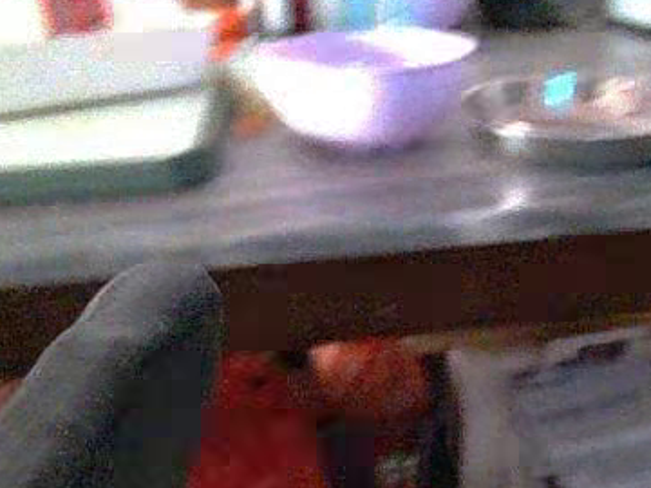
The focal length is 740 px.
Operator: The surface at x=96, y=91 is how far from the camera? Roughly is fine.
Robot: 0.58m
Operator: The surface at x=176, y=147 is how far from the camera? Roughly is fine.
Robot: 0.48m
Operator: depth check: the surface at x=319, y=94 vs the surface at x=400, y=384, which is farther
Robot: the surface at x=400, y=384
Operator: the depth at the surface at x=610, y=96? Roughly is fine.
Robot: 0.52m
Operator: The surface at x=89, y=411 is less than 0.1m from camera, true? Write 1 for yes and 0 for no.
Robot: 1
Operator: How much distance lies between the surface at x=610, y=96 and the surface at x=96, y=91, point to point? Roughly is fine.
Robot: 0.38m
Operator: Quick one: depth of the surface at x=98, y=114? Roughly is fine.
Robot: 0.56m
